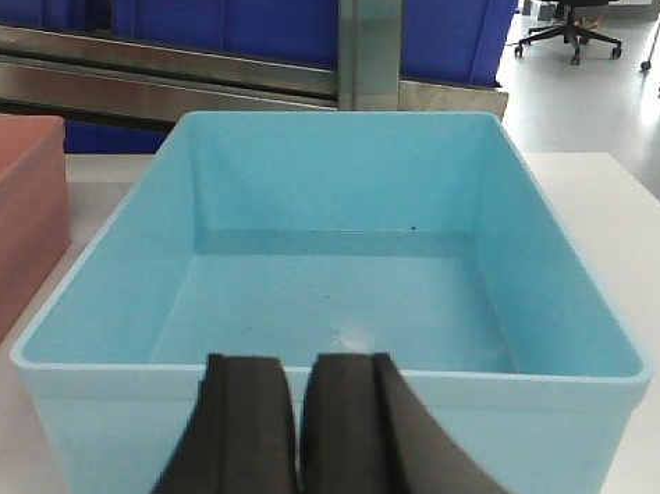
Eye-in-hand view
**Question:** Order the spot at pixel (199, 445) and the blue box located at (336, 281) by distance to the camera: which is closest?
**Answer:** spot at pixel (199, 445)

**Question:** how far is it the blue box located at (336, 281) to the spot at pixel (128, 277)
Use inches. Just the number.
**Answer:** 6.2

**Question:** nearer the camera? the spot at pixel (128, 277) or the spot at pixel (180, 4)
**Answer:** spot at pixel (128, 277)

**Question:** Is the camera more than 40 inches away from the spot at pixel (20, 393)? (yes/no)
**Answer:** no

